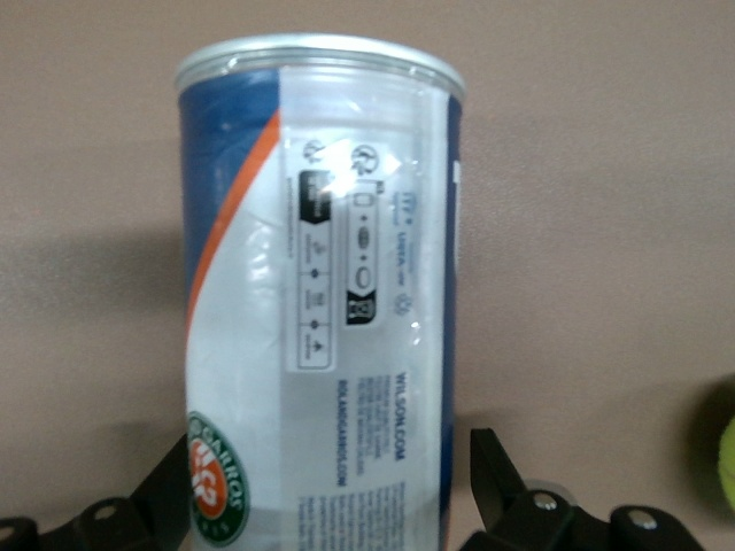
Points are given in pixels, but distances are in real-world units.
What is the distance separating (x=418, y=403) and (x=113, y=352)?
0.377 ft

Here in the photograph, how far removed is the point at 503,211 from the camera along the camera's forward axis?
0.163 metres

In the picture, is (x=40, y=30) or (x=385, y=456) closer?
(x=385, y=456)

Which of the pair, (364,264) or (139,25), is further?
(139,25)

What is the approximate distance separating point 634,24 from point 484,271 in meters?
0.105

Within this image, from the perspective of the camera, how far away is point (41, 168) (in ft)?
0.491

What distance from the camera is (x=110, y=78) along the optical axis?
5.86 inches

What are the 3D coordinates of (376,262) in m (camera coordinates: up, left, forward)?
(0.003, -0.001, 0.097)

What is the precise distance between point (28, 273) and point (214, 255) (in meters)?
0.101

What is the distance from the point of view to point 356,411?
0.323 feet

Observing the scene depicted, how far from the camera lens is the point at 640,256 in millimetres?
168

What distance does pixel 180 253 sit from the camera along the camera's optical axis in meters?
0.155

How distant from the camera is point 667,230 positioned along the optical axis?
16.8 cm

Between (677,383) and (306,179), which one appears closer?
(306,179)

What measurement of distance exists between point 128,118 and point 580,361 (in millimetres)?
186

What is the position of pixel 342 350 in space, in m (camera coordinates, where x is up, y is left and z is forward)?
(-0.016, 0.006, 0.096)

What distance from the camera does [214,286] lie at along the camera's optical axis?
0.097 metres
